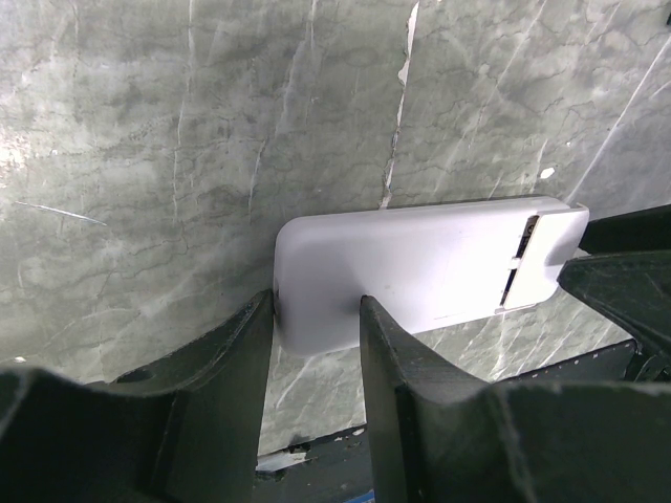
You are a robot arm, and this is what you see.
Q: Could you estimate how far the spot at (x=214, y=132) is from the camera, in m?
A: ~0.119 metres
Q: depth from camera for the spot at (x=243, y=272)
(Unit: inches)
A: ~5.7 inches
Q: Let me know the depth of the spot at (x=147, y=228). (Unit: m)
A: ~0.124 metres
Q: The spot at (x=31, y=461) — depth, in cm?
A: ~3.5 centimetres
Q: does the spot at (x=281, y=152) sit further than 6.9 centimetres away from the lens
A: yes
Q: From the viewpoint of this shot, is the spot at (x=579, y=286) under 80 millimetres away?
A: no
